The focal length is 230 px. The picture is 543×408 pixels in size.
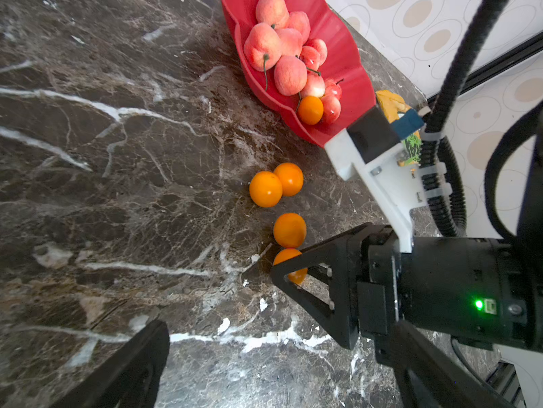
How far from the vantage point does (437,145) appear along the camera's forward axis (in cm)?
14.4

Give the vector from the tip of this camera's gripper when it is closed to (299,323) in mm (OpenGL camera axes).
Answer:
(25, -61, -131)

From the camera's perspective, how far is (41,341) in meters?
0.128

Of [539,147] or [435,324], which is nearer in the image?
[539,147]

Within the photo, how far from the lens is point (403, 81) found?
62.0 centimetres

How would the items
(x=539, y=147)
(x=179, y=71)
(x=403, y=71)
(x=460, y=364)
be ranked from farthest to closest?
(x=403, y=71), (x=460, y=364), (x=179, y=71), (x=539, y=147)

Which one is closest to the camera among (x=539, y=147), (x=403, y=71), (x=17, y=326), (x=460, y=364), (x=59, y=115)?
(x=539, y=147)

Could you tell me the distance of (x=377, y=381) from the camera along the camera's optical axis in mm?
268

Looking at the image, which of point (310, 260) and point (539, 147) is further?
point (310, 260)

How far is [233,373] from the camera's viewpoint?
0.589 feet

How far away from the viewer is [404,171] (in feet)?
0.512

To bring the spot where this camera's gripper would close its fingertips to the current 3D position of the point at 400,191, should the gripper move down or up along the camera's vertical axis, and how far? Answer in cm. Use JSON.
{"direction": "up", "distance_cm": 5.8}

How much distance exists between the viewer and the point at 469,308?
121mm

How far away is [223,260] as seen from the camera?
0.648 ft

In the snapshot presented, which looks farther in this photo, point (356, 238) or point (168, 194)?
point (168, 194)

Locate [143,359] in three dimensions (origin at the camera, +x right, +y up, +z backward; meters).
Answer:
(-0.044, -0.050, -0.080)

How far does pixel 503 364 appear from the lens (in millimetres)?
536

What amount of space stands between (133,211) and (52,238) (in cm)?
4.5

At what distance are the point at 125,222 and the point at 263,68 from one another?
0.667ft

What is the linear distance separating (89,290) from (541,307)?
24.4 centimetres

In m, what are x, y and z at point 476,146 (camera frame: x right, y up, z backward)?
(0.613, 0.161, -0.663)

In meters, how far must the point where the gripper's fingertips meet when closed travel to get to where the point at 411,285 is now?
0.092

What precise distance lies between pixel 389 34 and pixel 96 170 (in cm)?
67.7

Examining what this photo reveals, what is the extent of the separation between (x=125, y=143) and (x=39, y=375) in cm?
13.9

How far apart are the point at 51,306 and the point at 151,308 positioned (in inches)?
2.05

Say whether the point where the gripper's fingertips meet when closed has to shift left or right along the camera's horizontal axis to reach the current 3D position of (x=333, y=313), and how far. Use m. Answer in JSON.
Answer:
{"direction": "right", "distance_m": 0.041}

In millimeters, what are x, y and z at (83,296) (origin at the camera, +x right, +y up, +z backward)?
(-114, -53, -142)
